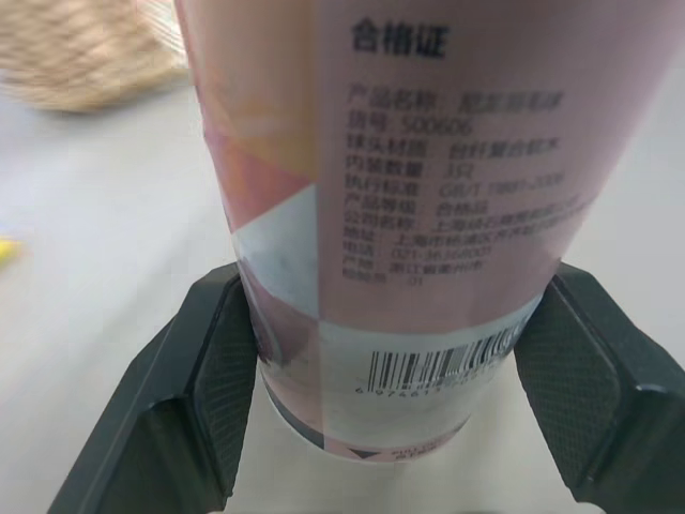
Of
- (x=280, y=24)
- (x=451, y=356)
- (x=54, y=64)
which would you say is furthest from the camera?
(x=54, y=64)

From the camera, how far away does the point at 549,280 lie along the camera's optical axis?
0.07 metres

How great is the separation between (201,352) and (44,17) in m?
0.28

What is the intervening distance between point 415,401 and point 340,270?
2.9 centimetres

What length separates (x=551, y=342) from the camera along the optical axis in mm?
71

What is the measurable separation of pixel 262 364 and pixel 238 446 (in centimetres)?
1.7

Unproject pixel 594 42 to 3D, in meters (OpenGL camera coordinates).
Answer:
(0.025, 0.021, -0.041)

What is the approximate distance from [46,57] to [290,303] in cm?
29.1

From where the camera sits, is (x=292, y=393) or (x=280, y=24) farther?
(x=292, y=393)

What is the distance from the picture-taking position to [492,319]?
0.200 ft

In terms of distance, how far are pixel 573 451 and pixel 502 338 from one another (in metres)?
0.02

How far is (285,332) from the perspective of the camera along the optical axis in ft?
0.21

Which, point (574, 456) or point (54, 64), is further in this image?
point (54, 64)

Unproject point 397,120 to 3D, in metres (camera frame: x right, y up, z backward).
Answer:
(0.006, 0.015, -0.046)

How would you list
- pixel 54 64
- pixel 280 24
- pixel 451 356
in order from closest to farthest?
pixel 280 24
pixel 451 356
pixel 54 64

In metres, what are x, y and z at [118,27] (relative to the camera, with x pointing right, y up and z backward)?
(-0.136, 0.138, -0.252)

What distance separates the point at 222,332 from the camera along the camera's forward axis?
66mm

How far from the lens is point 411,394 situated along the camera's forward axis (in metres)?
0.07

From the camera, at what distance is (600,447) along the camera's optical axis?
0.199ft

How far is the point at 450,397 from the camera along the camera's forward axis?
2.83 inches

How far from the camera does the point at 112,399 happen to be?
0.189 ft

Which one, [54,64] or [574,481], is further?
[54,64]

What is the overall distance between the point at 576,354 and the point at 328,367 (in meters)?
0.04
